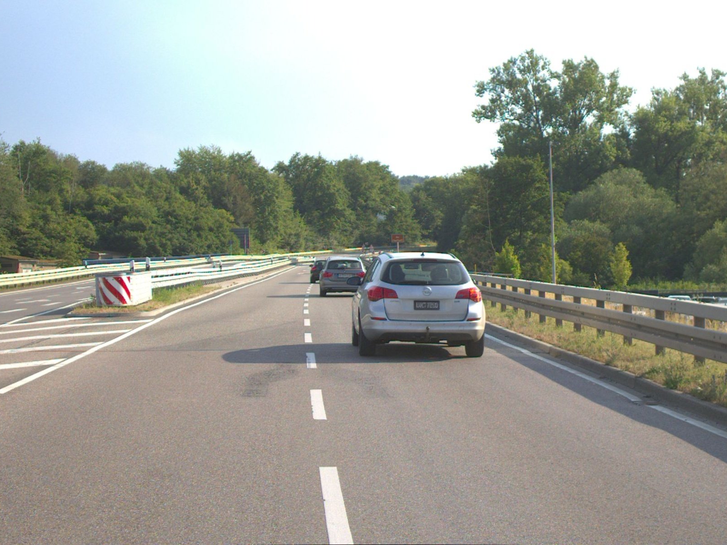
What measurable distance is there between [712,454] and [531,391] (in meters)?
5.55

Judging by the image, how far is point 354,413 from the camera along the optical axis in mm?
14649

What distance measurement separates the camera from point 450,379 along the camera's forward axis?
18551 mm

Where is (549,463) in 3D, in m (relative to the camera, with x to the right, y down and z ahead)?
(1.35, 1.38, 11.28)

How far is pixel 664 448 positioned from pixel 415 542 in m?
4.56

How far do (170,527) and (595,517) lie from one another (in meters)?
2.43

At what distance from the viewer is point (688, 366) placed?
18051 mm

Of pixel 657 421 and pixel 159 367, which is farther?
pixel 159 367

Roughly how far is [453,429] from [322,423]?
1194mm

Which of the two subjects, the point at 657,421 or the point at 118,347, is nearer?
the point at 657,421

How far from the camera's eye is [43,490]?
32.4 feet

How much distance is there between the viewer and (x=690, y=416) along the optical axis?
1472 centimetres

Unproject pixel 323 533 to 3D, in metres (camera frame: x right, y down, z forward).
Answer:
(-0.21, 1.39, 8.36)

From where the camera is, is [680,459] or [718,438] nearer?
[680,459]

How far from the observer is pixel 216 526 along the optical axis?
867 centimetres

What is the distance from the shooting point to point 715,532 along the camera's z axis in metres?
8.60

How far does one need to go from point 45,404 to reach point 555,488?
6765mm

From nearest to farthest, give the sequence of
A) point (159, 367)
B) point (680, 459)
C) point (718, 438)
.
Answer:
point (680, 459)
point (718, 438)
point (159, 367)

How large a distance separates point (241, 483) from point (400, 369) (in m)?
9.84

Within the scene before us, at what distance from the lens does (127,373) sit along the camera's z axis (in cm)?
1919

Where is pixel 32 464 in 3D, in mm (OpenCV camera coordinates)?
(-2341, 1347, 11025)

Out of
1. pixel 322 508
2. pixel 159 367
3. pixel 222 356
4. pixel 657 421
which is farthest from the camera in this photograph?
pixel 222 356

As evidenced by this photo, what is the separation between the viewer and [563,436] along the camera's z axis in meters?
13.0
